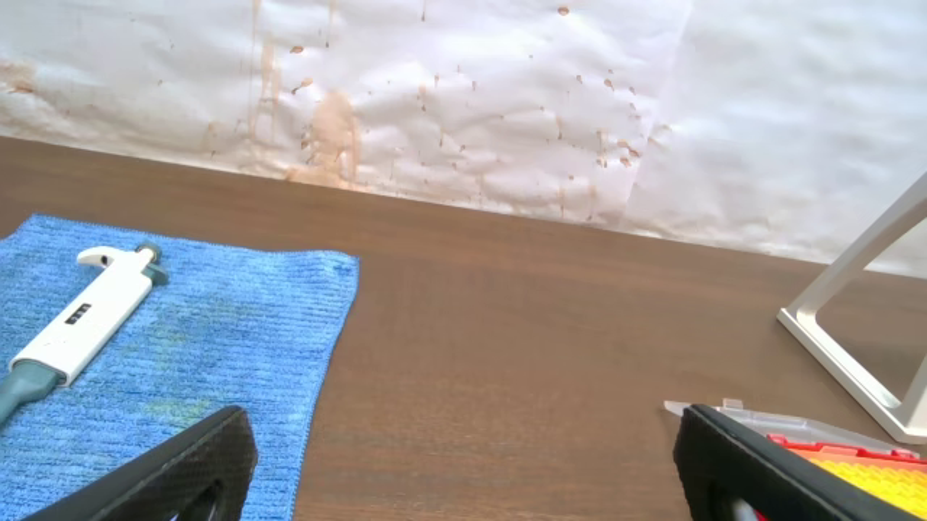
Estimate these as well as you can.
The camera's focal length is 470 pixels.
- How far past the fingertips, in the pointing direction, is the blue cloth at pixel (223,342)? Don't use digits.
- one hundred eighty-nine millimetres
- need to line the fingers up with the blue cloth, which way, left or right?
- left
